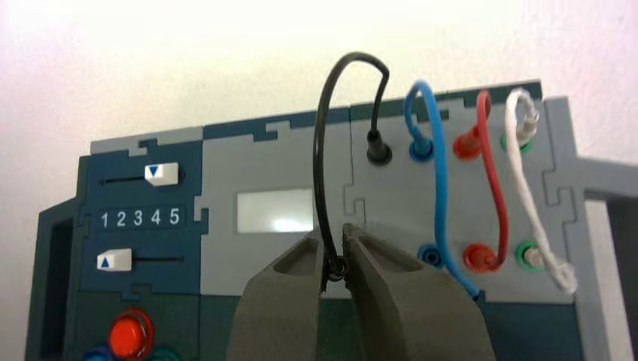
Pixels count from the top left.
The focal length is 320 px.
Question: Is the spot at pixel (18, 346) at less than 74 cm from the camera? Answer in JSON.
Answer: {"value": true}

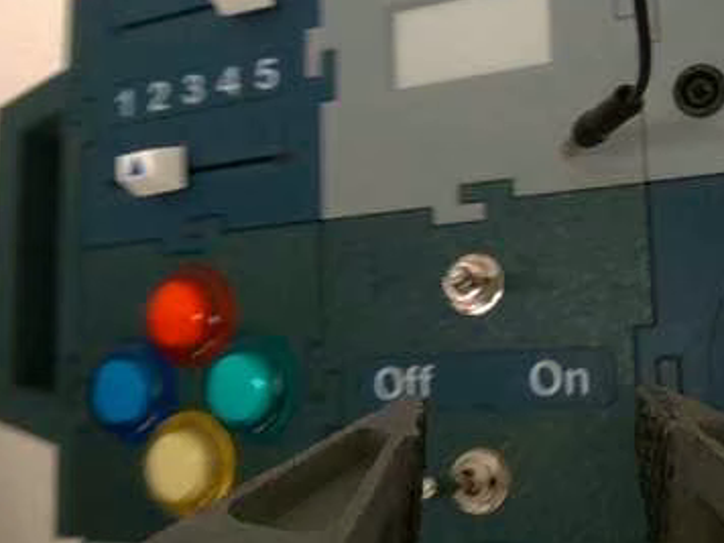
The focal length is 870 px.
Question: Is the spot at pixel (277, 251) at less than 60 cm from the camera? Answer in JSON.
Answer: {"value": true}

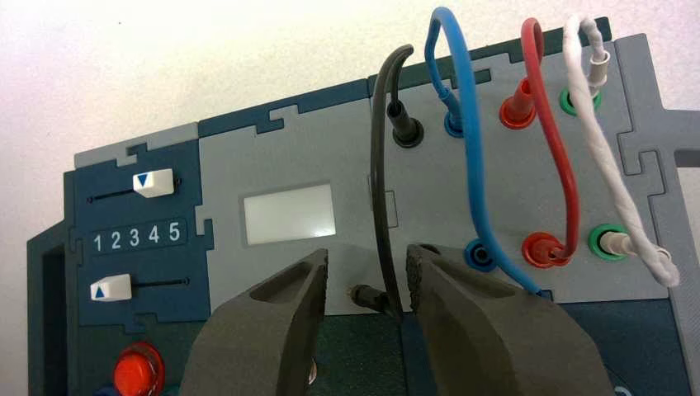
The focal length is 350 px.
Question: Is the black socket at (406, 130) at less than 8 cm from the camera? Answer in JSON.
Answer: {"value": false}

